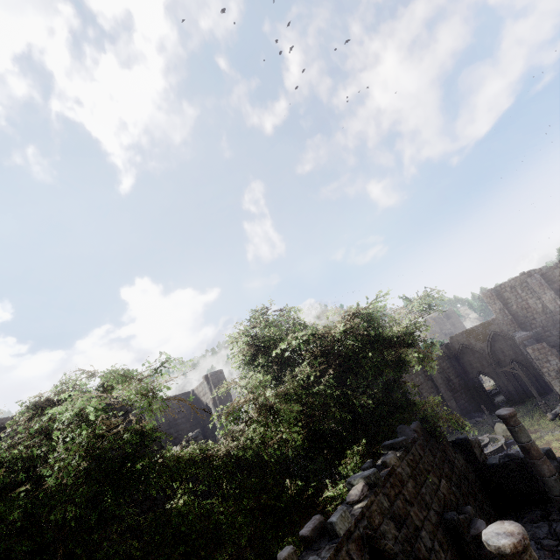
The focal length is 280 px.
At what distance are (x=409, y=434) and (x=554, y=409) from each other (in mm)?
26723

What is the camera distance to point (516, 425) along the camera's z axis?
368 inches

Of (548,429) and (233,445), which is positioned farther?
(548,429)

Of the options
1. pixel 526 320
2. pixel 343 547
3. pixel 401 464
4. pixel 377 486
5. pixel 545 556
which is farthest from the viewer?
pixel 526 320

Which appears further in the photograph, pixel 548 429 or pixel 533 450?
pixel 548 429

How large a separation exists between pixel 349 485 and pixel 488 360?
3954cm

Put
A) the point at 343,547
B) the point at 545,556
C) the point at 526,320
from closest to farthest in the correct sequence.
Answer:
1. the point at 343,547
2. the point at 545,556
3. the point at 526,320

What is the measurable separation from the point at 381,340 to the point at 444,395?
31504 millimetres

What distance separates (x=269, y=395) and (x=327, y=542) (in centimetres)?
381

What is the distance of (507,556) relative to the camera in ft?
13.4

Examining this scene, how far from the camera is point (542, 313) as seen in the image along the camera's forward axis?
34.3 m

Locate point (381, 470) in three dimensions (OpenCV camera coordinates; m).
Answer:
(2.72, 5.12, 7.53)

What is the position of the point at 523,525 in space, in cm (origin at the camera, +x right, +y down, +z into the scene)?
(883, 889, 1014)

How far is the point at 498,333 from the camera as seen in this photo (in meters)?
36.3

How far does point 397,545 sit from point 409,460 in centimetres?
272

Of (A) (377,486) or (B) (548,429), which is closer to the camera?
(A) (377,486)

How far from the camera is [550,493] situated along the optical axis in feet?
28.7

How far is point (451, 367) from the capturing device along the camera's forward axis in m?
37.7

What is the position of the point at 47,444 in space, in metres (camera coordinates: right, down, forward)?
(-5.43, 3.83, 6.54)

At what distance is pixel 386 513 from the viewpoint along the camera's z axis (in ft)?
20.7

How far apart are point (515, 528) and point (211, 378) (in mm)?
21951

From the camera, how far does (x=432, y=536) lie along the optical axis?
6.99 meters

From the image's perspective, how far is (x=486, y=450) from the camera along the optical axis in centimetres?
2186
